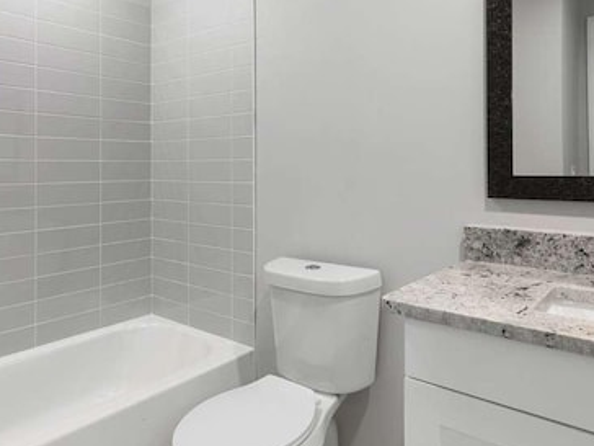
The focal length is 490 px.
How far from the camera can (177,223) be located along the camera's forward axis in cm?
248

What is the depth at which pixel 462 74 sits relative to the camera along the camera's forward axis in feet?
5.11

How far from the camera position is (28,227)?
82.7 inches

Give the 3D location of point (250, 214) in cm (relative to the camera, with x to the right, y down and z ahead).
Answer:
(-21, -4, 216)

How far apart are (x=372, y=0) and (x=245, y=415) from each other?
148 centimetres

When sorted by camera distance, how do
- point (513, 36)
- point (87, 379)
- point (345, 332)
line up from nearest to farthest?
point (513, 36) < point (345, 332) < point (87, 379)

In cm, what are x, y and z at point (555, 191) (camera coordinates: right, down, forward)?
(74, -9, 144)

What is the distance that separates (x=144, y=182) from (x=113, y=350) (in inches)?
33.5

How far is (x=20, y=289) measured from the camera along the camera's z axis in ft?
6.90

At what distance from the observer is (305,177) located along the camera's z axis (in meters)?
1.98

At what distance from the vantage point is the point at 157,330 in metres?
2.49

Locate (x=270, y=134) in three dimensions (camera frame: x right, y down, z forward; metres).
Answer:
(-0.12, -0.38, 2.07)

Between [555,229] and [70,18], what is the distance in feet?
7.07

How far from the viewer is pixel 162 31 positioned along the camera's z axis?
2442 millimetres

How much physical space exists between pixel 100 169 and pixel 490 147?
1.76 meters

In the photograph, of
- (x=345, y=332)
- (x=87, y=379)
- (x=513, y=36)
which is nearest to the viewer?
(x=513, y=36)

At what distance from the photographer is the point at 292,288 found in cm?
178

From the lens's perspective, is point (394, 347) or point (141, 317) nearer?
point (394, 347)

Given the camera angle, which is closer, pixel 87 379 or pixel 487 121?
pixel 487 121

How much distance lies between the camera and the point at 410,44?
1652 millimetres

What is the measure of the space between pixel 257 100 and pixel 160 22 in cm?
82

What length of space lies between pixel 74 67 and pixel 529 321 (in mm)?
2120
